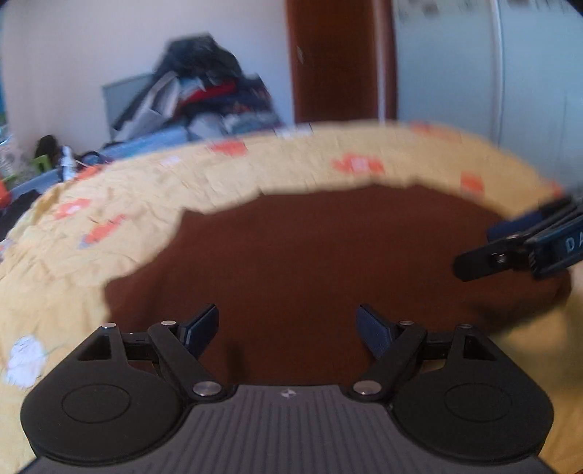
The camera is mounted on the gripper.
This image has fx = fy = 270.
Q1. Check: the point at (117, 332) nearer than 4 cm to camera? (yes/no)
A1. No.

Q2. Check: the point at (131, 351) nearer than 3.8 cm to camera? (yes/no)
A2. No.

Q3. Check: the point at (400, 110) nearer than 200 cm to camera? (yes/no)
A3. Yes.

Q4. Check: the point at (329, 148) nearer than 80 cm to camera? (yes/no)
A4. Yes.

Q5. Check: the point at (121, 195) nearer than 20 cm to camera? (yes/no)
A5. No.

